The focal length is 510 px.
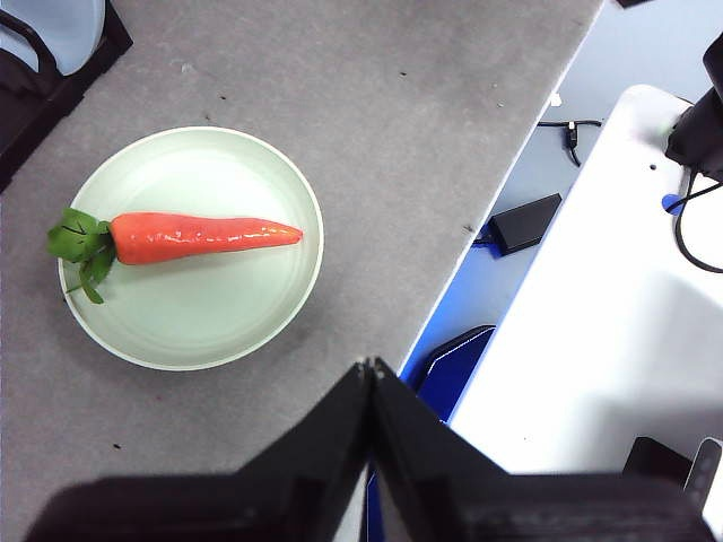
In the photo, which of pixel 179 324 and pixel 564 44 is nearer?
pixel 179 324

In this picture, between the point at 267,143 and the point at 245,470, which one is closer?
the point at 245,470

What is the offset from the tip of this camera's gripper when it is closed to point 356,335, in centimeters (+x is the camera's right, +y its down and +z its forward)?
(-1.0, 2.4, 27.0)

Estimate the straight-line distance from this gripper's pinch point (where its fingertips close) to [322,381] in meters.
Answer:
0.268

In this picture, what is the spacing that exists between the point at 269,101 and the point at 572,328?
12.74 inches

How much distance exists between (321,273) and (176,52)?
0.827 ft

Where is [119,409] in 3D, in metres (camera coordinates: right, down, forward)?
(-0.186, 0.102, 0.382)

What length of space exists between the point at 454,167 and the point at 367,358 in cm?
18.3

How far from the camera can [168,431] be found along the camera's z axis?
1.242ft

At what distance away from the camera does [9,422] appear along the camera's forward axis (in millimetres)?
377

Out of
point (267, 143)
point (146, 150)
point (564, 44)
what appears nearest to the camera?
point (146, 150)

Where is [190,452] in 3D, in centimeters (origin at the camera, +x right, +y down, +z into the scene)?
(-13.1, 13.2, 37.5)

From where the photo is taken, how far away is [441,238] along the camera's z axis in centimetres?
42.9

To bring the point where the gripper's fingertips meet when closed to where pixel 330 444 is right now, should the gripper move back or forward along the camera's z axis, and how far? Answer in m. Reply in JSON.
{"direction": "back", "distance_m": 0.046}

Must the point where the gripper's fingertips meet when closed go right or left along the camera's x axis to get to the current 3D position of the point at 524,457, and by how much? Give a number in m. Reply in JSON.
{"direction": "right", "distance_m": 0.112}

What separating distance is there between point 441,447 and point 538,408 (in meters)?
0.328

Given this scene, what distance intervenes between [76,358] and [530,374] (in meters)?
0.346

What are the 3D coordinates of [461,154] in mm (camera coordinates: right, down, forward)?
(81, -104, 453)

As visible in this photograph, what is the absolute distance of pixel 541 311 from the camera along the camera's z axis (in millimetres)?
409

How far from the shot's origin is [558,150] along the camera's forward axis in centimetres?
127.3

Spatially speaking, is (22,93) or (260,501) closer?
(260,501)

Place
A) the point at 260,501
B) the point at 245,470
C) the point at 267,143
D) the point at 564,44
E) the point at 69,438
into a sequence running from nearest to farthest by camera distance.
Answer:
the point at 260,501 < the point at 245,470 < the point at 69,438 < the point at 267,143 < the point at 564,44

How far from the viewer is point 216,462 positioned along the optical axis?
374 mm

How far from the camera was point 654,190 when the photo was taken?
446mm

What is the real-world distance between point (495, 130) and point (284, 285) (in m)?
0.233

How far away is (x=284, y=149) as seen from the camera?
0.450m

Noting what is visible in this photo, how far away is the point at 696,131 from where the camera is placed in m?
0.429
